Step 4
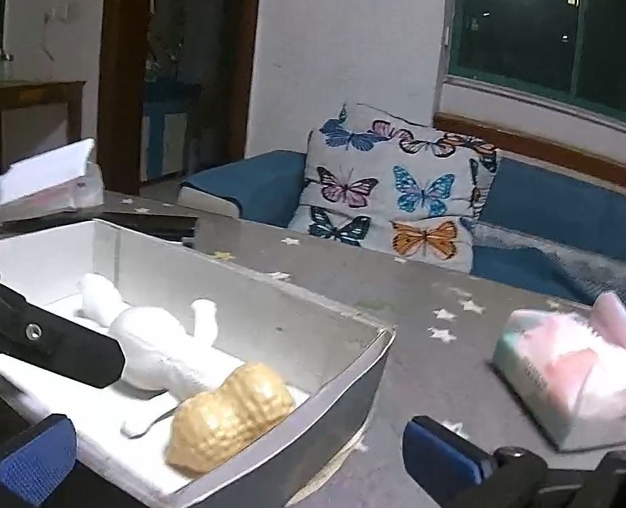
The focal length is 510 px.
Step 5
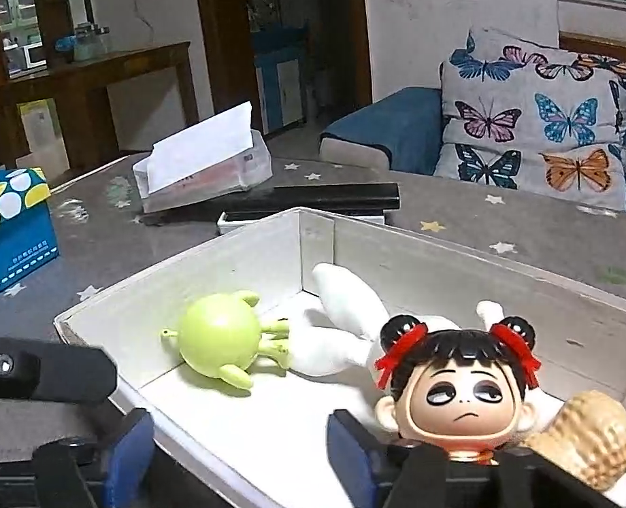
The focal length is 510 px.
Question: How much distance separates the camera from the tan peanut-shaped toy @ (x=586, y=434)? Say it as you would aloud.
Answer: eighteen centimetres

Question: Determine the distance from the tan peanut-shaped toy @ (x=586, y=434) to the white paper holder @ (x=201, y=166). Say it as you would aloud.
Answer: forty-one centimetres

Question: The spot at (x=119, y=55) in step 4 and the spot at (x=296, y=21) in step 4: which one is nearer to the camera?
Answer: the spot at (x=296, y=21) in step 4

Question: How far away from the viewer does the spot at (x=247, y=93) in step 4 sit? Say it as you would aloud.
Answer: two hundred twenty-three centimetres

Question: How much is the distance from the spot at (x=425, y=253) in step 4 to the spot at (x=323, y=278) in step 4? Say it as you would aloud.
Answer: one hundred ten centimetres

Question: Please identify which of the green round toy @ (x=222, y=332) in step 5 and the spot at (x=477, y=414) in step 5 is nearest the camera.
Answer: the spot at (x=477, y=414) in step 5

